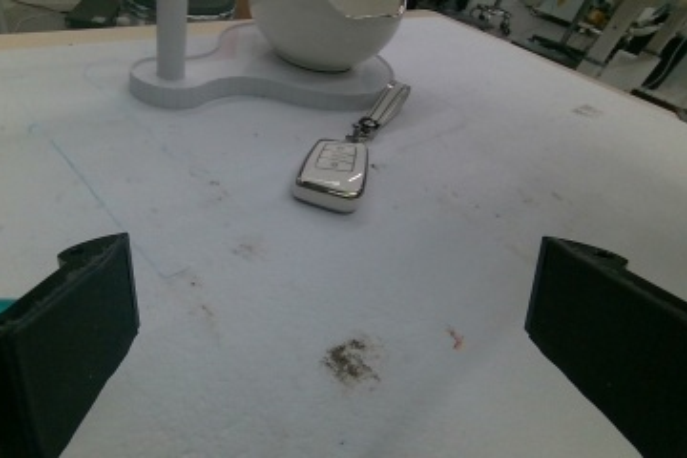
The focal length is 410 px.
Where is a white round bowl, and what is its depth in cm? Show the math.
Pixel: (325, 33)
Edges: (264, 36), (392, 36)
Size in pixels = 392 - 264 = 128 px
Actual size: about 10.6 cm
Distance = focal length * actual size / size in pixels = 410 * 10.6 / 128 = 34.0 cm
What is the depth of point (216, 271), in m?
0.190
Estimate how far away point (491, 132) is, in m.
0.374
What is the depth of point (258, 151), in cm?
27.3
